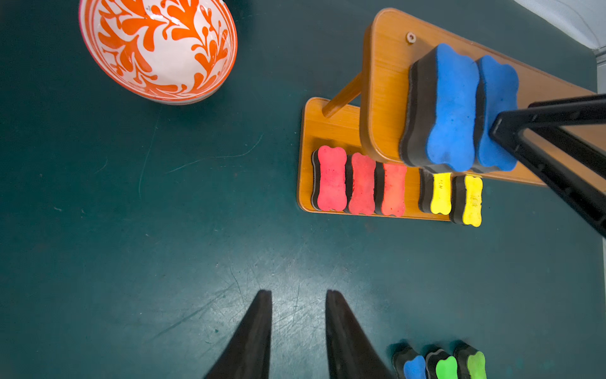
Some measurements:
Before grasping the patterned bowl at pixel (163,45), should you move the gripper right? no
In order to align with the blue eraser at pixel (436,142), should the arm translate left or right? To line up with the blue eraser at pixel (436,142), the gripper must shift right.
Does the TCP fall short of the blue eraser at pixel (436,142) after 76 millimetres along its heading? no
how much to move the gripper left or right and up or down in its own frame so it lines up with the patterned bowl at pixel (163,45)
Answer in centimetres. To center the patterned bowl at pixel (163,45) on the tool axis, the gripper moves 13.5 centimetres to the left and 10.8 centimetres up.
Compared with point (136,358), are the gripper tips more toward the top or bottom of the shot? The gripper tips are closer to the top edge than point (136,358).
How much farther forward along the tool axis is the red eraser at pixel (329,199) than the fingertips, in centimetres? The gripper's remaining advance to be level with the red eraser at pixel (329,199) is 14.8 centimetres.
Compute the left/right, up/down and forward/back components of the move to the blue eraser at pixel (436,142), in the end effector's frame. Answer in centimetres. In the end effector's own frame, reaching the blue eraser at pixel (436,142) takes a move of 7.7 centimetres to the right, 5.3 centimetres up and 5.4 centimetres forward.
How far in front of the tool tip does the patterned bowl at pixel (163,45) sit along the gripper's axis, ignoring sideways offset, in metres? The forward distance from the fingertips along the tool axis to the patterned bowl at pixel (163,45) is 0.183 metres.
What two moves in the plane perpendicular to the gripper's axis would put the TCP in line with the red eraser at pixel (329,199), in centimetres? In gripper coordinates, pointing the fingers straight at the red eraser at pixel (329,199) calls for a shift of 3.4 centimetres to the right and 3.7 centimetres down.
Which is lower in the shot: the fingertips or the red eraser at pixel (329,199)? In the shot, the fingertips appear lower than the red eraser at pixel (329,199).
